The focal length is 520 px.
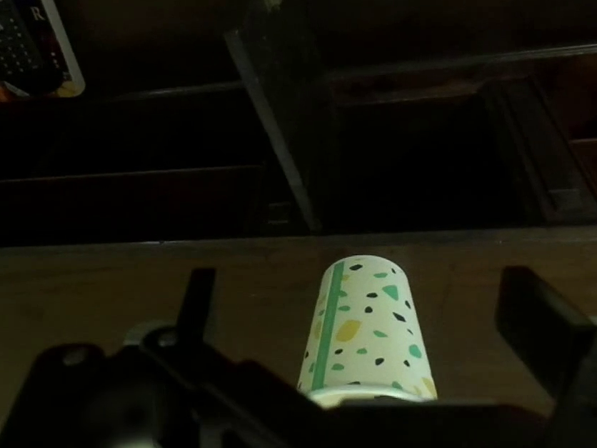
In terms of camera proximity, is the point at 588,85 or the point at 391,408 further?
the point at 588,85

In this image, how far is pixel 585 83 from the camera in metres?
0.525

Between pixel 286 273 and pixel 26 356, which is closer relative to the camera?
pixel 286 273

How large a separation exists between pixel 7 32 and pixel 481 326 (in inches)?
19.55

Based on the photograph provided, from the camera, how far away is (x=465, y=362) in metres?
0.420

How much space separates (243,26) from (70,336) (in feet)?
1.004

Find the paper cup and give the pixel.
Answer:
(368, 329)

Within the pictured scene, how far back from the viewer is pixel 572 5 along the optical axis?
48.8cm

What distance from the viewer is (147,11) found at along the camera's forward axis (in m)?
0.517

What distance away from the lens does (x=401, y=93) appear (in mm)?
547

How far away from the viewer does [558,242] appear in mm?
333

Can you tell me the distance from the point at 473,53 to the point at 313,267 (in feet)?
0.978

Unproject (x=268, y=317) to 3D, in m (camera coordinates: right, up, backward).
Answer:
(-0.023, -0.073, -0.405)

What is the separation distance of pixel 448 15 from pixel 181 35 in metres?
0.262

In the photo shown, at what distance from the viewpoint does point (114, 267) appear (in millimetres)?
383

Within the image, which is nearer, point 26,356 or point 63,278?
point 63,278

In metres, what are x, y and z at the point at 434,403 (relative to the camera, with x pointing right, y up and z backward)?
(0.025, -0.034, -0.100)

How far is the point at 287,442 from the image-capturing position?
79 millimetres
